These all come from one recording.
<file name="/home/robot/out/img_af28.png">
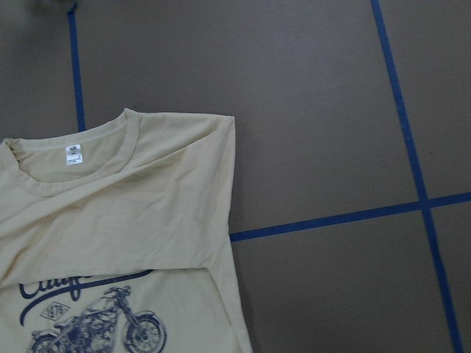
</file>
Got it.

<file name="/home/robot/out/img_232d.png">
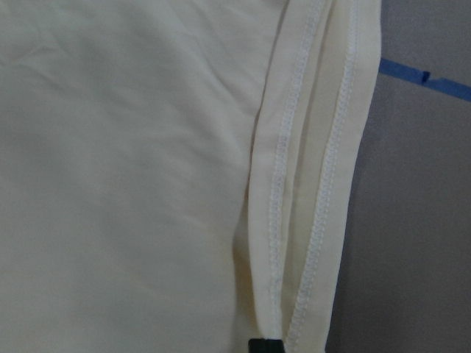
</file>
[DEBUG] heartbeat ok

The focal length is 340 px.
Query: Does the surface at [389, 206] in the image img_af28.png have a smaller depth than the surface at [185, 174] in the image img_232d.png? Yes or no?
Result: no
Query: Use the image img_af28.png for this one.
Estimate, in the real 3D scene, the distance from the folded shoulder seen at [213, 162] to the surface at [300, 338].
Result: 225 millimetres
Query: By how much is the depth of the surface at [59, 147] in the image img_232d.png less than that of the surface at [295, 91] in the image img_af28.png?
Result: 234 millimetres
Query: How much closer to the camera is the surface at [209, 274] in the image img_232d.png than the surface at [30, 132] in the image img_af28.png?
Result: 273 millimetres
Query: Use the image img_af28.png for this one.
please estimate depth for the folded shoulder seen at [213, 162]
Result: 416 millimetres
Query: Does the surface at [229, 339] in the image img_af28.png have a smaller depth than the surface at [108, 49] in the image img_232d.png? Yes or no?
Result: no
